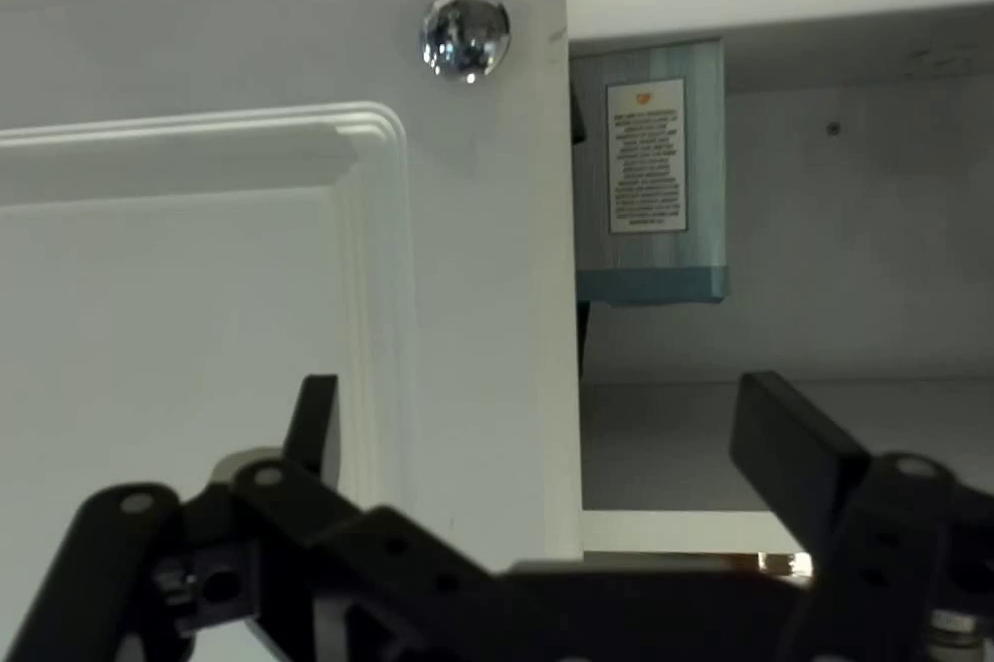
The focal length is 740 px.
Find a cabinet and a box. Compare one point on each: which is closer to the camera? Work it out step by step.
Cabinet: at (880, 280), depth ≈ 53.3 cm
Box: at (648, 190), depth ≈ 39.0 cm
Depths: 39.0 < 53.3
Closer: box
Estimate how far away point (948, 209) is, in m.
0.52
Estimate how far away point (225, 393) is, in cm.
28.9
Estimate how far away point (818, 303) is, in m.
0.54
